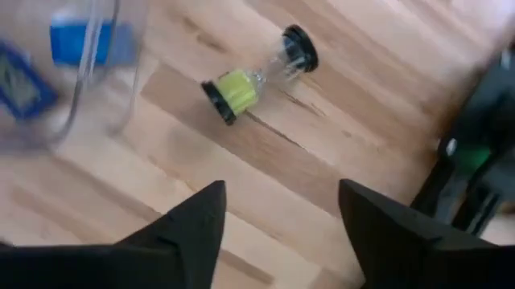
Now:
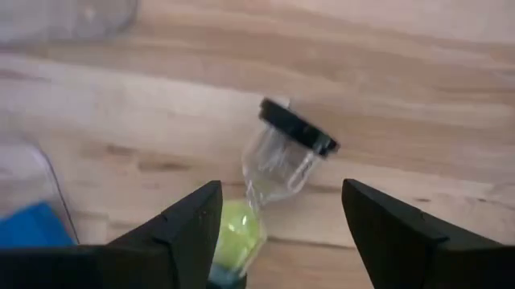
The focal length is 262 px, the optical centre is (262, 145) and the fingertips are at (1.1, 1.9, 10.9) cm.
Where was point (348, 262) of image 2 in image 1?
[289, 151]
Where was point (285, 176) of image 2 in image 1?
[284, 64]
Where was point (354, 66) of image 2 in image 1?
[339, 41]
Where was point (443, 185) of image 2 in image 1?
[361, 130]
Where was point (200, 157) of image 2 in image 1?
[235, 50]
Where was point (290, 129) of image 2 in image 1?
[299, 38]
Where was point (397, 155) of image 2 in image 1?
[341, 99]
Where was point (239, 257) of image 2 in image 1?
[241, 97]
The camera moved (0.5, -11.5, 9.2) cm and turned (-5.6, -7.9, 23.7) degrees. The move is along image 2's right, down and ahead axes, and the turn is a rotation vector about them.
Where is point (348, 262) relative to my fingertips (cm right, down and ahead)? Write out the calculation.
Match in image 1: (289, 151)
Lens distortion: small
Without the rotation = (289, 151) rotated by (5.6, 7.9, -23.7) degrees = (320, 107)
Parallax in y = 107 - 262 = -155 px
Pixels from centre = 107 - 145 = -38 px
Depth = (focal length · move down - pixels from centre · move ahead) / parallax = (262 · (-11.5) - (-38) · 9.2) / (-155) = (-3013 - (-349.6)) / (-155) = -2663.4 / (-155) = 17.2 cm
Right of the camera = (x - centre x) · depth / focal length = (348 - 262) · 17.2 / 262 = 5.6 cm
Down from the camera = (y - centre y) · depth / focal length = (262 - 145) · 17.2 / 262 = 7.7 cm
Offset = (right, down, depth) - fingertips = (5.6, 7.7, 17.2) - (1.1, 1.9, 10.9) = (4.5, 5.8, 6.3) cm
Would closing now pinch that exact spot? no
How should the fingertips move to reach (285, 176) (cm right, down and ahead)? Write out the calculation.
Match in image 1: (284, 64)
Lens distortion: small
Without the rotation = (284, 64) rotated by (5.6, 7.9, -23.7) degrees = (280, 25)
Parallax in y = 25 - 176 = -151 px
Pixels from centre = 25 - 145 = -120 px
Depth = (focal length · move down - pixels from centre · move ahead) / parallax = (262 · (-11.5) - (-120) · 9.2) / (-151) = (-3013 - (-1104)) / (-151) = -1909 / (-151) = 12.6 cm
Right of the camera = (x - centre x) · depth / focal length = (285 - 262) · 12.6 / 262 = 1.1 cm
Down from the camera = (y - centre y) · depth / focal length = (176 - 145) · 12.6 / 262 = 1.5 cm
Offset = (right, down, depth) - fingertips = (1.1, 1.5, 12.6) - (1.1, 1.9, 10.9) = (0.0, -0.4, 1.7) cm
Would closing now pinch that exact spot? no
